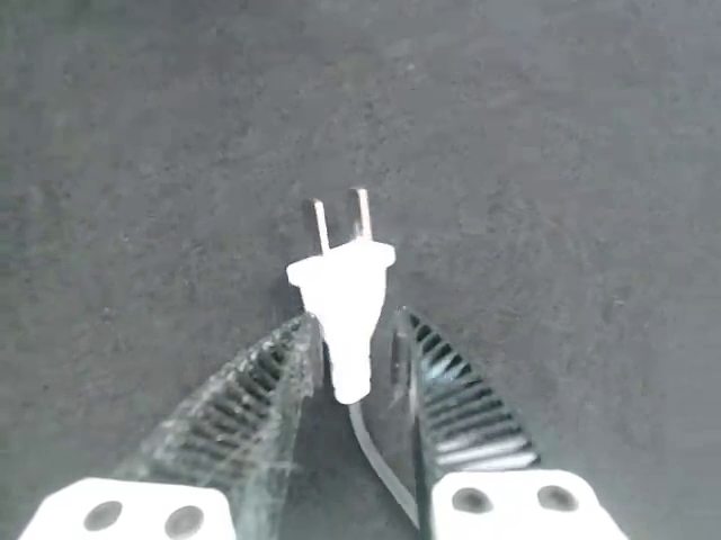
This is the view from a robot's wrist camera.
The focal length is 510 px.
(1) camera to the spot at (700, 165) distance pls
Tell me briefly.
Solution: I'd estimate 0.163 m.
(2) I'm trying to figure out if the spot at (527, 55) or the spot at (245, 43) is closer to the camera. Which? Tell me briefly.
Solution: The nearer one is the spot at (245, 43).
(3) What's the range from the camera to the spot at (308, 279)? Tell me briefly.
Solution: The depth is 0.114 m.
